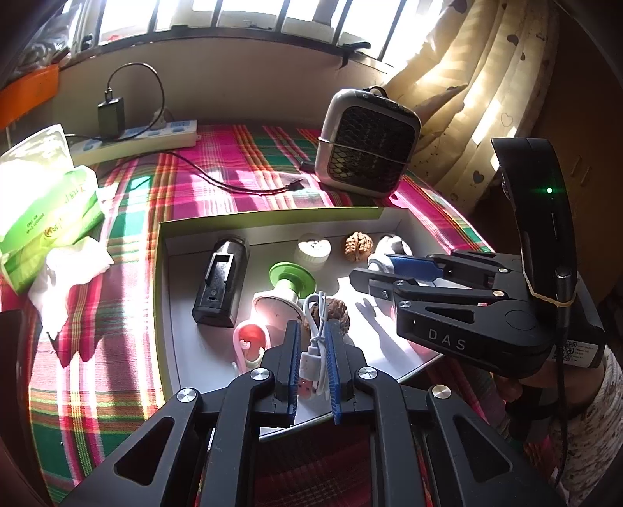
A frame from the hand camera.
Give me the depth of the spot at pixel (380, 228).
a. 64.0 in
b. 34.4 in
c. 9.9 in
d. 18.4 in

c. 9.9 in

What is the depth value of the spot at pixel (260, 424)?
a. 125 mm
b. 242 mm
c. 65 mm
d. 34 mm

c. 65 mm

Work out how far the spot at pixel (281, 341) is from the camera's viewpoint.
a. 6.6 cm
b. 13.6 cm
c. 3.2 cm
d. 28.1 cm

b. 13.6 cm

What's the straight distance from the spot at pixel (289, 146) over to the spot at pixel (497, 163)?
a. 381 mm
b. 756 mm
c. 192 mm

b. 756 mm

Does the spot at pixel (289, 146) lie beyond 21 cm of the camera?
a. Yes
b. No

a. Yes

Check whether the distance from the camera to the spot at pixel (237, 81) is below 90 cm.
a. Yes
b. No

a. Yes

